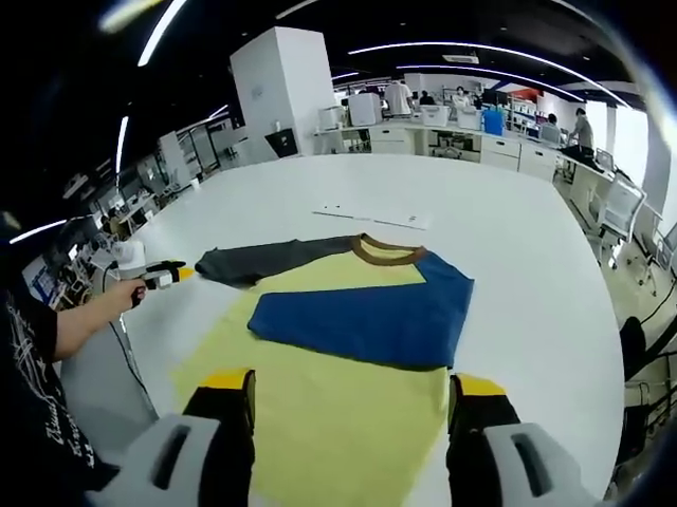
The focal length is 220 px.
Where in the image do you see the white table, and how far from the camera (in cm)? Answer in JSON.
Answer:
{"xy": [529, 244], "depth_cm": 35.3}

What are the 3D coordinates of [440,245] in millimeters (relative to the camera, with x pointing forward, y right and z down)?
(393, 173, -49)

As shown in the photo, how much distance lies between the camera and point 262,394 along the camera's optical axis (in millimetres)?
232

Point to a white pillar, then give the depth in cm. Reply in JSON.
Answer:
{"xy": [286, 90], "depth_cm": 197.4}

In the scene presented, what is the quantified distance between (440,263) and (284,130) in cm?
272.2

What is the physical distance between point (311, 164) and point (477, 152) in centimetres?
393.4

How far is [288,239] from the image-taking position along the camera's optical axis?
0.493 meters

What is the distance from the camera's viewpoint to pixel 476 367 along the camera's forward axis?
0.217 m

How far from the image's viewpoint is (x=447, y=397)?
0.645ft

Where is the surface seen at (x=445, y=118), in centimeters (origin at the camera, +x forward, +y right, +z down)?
(162.7, 93.9, -147.9)

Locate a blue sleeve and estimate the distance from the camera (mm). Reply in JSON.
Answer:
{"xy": [370, 317], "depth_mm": 295}

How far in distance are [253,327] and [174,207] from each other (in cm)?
146.2

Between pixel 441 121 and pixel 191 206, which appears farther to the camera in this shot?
pixel 441 121

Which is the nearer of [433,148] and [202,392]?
[202,392]

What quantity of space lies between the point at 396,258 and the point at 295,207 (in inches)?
14.90

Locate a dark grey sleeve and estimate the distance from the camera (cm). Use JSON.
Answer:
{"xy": [264, 259], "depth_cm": 44.2}

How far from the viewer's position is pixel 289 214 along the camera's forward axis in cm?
58.9

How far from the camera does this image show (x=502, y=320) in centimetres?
25.3

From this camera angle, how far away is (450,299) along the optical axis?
0.294m

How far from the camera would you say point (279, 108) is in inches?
85.73

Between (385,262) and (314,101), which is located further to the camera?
(314,101)
